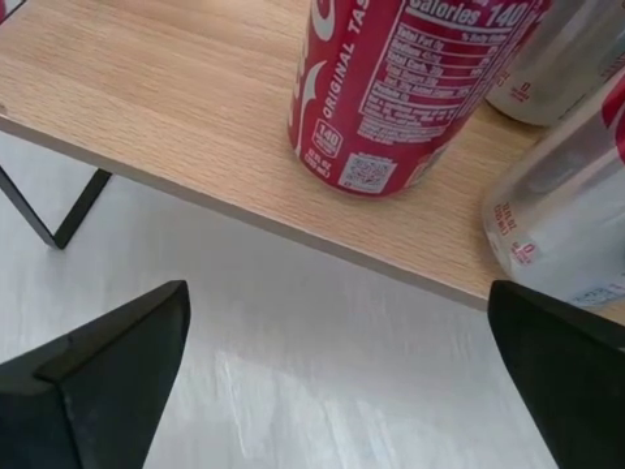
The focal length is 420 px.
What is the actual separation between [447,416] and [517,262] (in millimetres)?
176

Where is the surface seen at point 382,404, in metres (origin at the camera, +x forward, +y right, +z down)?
(0.287, 0.048, 0.116)

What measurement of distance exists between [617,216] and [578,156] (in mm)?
22

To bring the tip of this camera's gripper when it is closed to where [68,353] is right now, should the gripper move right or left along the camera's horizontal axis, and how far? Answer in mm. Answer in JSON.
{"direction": "left", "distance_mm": 46}

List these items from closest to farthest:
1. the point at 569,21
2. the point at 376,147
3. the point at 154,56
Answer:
the point at 376,147
the point at 569,21
the point at 154,56

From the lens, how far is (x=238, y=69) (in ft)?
0.646

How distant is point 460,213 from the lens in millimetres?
187

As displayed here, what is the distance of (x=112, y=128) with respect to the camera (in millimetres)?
169

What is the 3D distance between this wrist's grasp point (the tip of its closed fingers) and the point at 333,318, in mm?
204

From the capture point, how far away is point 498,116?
0.219 meters

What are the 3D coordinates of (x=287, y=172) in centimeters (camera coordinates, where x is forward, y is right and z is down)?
(17.7, -1.1, -2.6)

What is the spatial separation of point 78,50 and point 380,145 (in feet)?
0.464

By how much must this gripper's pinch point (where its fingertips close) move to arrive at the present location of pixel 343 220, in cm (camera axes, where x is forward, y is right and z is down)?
(6.3, 0.4, -2.4)

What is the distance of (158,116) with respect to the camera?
0.176 meters

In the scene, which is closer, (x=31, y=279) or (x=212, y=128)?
(x=212, y=128)

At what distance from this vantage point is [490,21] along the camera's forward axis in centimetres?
10.4

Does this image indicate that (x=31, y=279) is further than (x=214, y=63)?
Yes

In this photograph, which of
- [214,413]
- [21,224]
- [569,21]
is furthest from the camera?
[21,224]

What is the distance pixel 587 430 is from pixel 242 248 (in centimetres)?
26.3

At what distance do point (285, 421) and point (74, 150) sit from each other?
0.664ft

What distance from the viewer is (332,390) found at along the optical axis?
0.285 meters

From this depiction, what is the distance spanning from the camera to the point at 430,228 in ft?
0.590

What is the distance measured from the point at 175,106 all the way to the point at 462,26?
123 millimetres

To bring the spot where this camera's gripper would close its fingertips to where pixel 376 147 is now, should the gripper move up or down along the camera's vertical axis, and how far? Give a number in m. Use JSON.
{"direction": "up", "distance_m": 0.049}

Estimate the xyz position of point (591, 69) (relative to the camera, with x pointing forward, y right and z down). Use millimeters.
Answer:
(182, 120, -71)

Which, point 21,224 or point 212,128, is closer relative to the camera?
point 212,128

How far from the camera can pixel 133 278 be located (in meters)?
0.291
